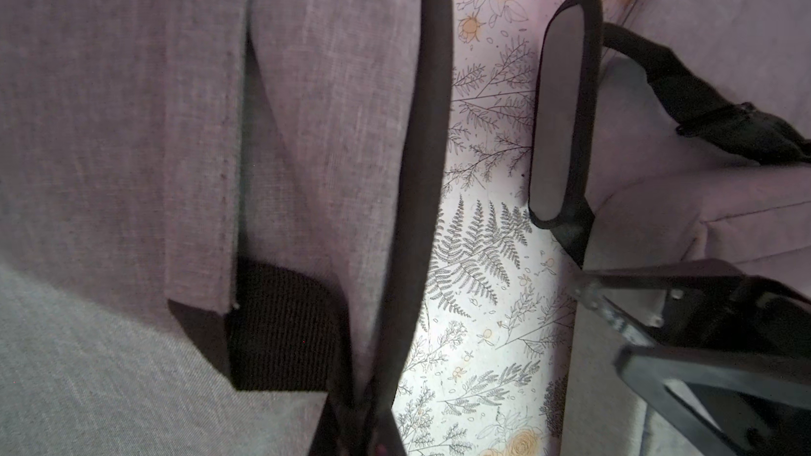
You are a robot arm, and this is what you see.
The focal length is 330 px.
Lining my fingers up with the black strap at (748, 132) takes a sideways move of 12.2in right.
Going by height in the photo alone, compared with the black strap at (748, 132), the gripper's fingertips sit lower.
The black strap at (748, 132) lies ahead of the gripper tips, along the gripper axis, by 7.6in.
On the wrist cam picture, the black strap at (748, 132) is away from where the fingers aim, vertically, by 0.4in up.
